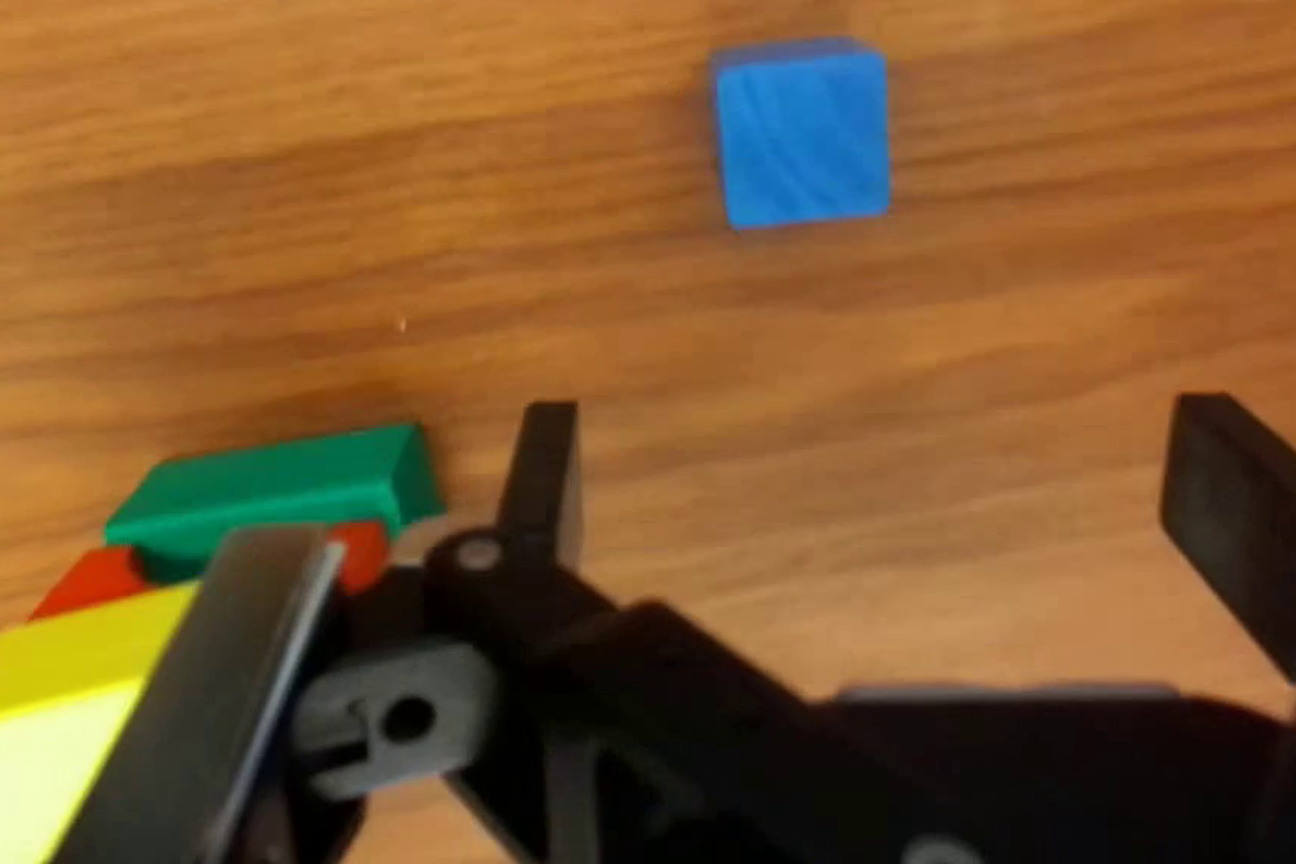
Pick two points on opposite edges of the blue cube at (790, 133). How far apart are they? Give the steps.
Real span ≈ 2.9 cm
Edges: (716, 140), (887, 124)
Apparent span = √((887 - 716)² + (140 - 124)²) = 172 px
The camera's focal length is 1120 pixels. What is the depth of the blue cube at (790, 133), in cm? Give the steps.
Depth = focal length · real span / apparent span = 1120 · 2.9 / 172 = 18.9 cm
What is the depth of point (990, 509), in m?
0.26
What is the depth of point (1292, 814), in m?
0.07
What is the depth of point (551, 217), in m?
0.23
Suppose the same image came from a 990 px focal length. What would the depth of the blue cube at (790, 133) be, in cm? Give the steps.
Depth = focal length · real span / apparent span = 990 · 2.9 / 172 = 16.7 cm
